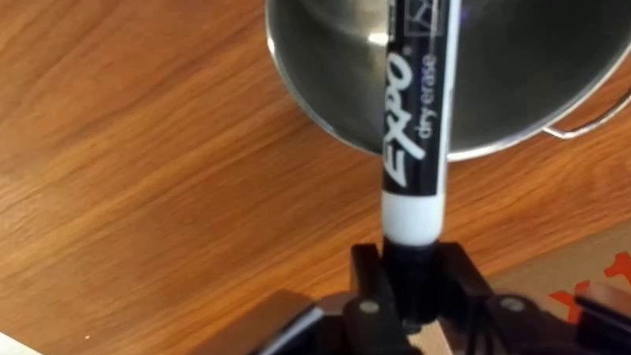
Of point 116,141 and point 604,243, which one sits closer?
point 116,141

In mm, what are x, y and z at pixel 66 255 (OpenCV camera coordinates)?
(-119, 38, 272)

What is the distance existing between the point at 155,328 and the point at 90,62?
0.536ft

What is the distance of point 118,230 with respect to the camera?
0.26 m

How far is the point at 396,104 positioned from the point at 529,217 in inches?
6.66

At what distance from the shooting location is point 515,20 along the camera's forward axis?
0.18 m

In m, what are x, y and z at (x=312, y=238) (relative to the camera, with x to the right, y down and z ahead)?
(-0.001, 0.030, 0.278)

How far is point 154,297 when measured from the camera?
298 mm

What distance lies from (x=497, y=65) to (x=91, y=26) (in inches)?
5.35

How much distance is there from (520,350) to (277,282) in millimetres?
206

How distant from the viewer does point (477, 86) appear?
18.0 cm

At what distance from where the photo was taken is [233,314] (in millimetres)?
313

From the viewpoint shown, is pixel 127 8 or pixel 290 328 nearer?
pixel 290 328

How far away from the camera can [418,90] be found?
0.13 m

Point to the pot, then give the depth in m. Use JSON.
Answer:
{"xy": [541, 51], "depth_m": 0.172}

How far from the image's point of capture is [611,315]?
0.12m

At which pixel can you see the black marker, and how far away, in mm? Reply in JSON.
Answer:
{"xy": [421, 74], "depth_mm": 133}

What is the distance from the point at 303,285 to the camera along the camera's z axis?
0.988ft
